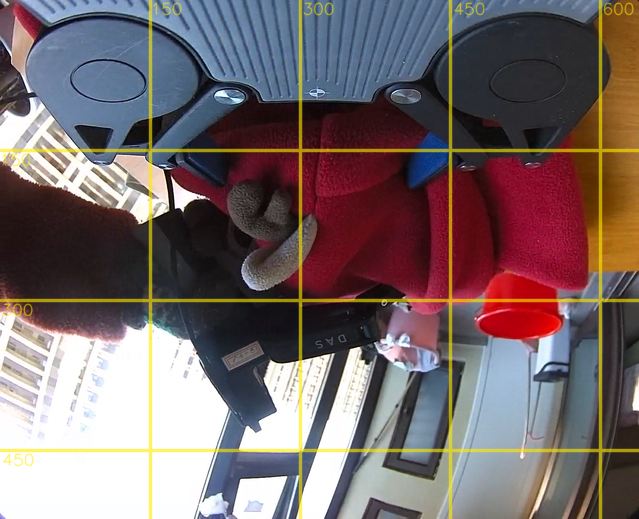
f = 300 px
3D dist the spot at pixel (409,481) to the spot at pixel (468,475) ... 0.45m
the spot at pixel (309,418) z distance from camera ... 1.65m
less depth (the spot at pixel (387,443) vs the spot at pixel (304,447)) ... the spot at pixel (304,447)
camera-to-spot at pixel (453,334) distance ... 2.10m
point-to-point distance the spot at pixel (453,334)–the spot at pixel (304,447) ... 1.37m
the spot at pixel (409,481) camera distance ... 1.68m
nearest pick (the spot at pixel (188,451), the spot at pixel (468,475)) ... the spot at pixel (188,451)
